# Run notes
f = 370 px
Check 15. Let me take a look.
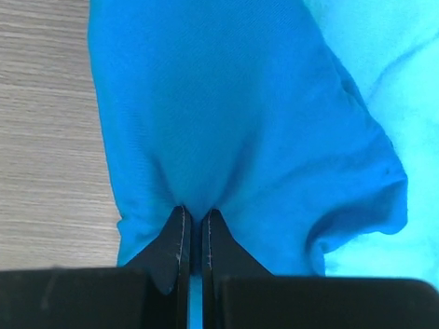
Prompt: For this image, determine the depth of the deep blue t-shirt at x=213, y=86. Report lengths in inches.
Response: About 5.9in.

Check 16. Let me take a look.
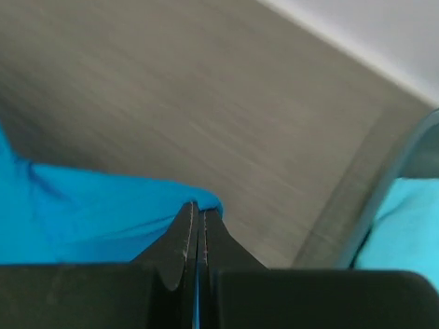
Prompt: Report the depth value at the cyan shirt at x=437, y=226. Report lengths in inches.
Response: About 14.9in from the camera.

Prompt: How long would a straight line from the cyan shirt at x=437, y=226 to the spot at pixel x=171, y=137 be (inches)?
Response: About 12.0in apart.

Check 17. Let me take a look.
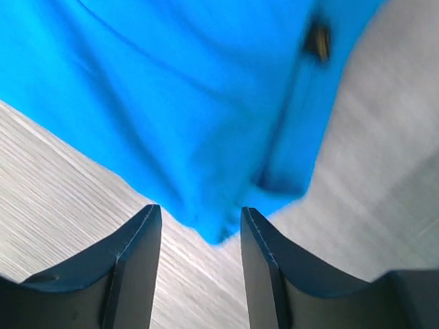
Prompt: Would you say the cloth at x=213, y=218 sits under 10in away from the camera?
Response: yes

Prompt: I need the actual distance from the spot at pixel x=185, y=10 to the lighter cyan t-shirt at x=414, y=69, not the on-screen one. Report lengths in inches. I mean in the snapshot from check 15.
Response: It's about 4.9in.

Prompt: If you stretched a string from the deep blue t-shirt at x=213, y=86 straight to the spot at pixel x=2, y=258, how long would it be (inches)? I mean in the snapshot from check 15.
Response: My estimate is 8.6in.

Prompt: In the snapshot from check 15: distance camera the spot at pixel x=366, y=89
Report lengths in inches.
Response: That's 7.6in.

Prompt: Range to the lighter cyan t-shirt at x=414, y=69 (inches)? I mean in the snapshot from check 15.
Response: It's about 7.5in away.

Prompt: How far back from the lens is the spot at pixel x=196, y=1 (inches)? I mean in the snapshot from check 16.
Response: Approximately 19.5in.

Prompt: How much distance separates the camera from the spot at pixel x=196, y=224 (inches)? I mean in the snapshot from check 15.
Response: That's 5.7in.

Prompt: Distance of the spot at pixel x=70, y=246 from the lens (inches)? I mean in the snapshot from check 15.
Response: Around 10.3in.

